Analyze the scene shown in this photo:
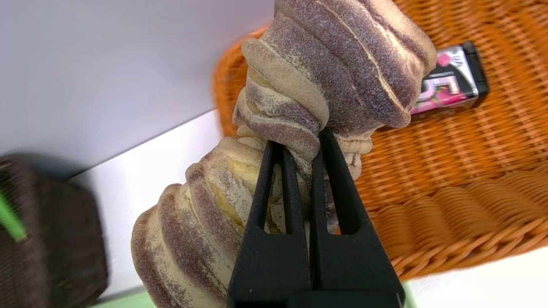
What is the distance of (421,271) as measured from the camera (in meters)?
0.185

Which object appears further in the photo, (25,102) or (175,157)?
(175,157)

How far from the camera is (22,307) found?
0.408 m

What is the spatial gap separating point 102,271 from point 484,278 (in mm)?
388

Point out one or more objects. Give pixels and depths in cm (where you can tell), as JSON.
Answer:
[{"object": "striped roll", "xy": [330, 57]}, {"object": "black box", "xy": [454, 84], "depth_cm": 23.2}]

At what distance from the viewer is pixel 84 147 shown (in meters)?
0.366

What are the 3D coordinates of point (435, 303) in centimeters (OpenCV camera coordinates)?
(12.7, 11.8, 25.5)

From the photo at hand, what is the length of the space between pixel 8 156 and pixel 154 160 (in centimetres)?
14.3

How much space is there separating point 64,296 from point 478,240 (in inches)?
13.82

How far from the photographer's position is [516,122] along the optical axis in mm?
242

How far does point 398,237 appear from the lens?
21.3 centimetres

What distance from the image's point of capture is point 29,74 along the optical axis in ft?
0.737

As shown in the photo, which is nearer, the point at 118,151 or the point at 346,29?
the point at 346,29

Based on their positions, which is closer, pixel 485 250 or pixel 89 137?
pixel 485 250

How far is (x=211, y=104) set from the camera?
349mm

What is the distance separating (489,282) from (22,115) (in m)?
0.402

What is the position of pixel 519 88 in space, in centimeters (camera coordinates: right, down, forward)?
(18.8, -5.1, 24.5)

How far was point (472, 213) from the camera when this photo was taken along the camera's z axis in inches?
7.94
